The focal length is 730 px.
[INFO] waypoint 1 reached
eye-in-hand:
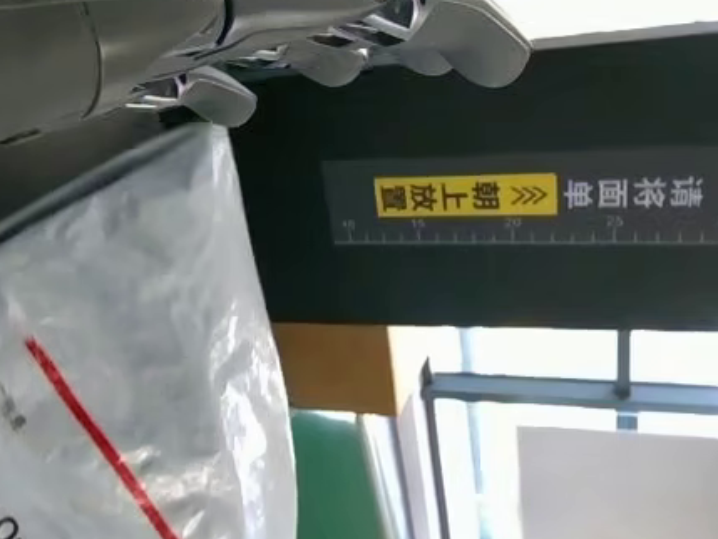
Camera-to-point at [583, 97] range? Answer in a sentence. The point at [583, 97] has a depth from the camera of 33.6 cm.
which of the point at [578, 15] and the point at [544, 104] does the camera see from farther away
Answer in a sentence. Between the point at [578, 15] and the point at [544, 104], the object deeper in the scene is the point at [578, 15].
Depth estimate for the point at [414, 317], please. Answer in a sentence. Along the camera's viewing axis, the point at [414, 317] is 40.6 cm out.
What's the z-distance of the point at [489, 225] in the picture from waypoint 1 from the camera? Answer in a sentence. The range from the camera to the point at [489, 225] in the picture from waypoint 1 is 37.3 cm.
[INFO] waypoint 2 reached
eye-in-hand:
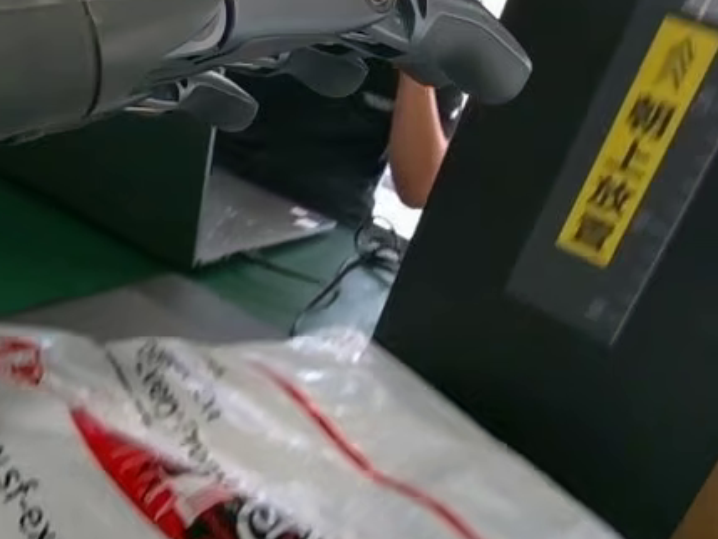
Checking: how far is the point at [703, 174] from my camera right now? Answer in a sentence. Measured from the camera, the point at [703, 174] is 26.4 cm away.
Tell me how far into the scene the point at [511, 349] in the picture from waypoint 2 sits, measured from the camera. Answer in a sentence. The z-distance from the camera to the point at [511, 349] in the picture from waypoint 2 is 29.9 cm.
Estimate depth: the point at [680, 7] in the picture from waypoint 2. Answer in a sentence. The distance between the camera and the point at [680, 7] in the picture from waypoint 2 comes out to 26.3 cm.
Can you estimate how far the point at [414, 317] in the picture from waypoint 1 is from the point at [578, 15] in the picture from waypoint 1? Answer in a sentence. Between the point at [578, 15] in the picture from waypoint 1 and the point at [414, 317] in the picture from waypoint 1, the distance is 274.8 cm.
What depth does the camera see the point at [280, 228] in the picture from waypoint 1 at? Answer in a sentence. The point at [280, 228] in the picture from waypoint 1 sits 40.6 cm from the camera.
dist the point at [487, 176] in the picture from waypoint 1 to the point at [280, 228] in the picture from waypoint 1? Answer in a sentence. In the real scene, the point at [487, 176] in the picture from waypoint 1 and the point at [280, 228] in the picture from waypoint 1 are separated by 11.9 cm, point to point.
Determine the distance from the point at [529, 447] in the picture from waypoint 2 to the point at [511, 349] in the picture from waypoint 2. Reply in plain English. Straight-line distance, the point at [529, 447] in the picture from waypoint 2 to the point at [511, 349] in the picture from waypoint 2: 4.1 cm.
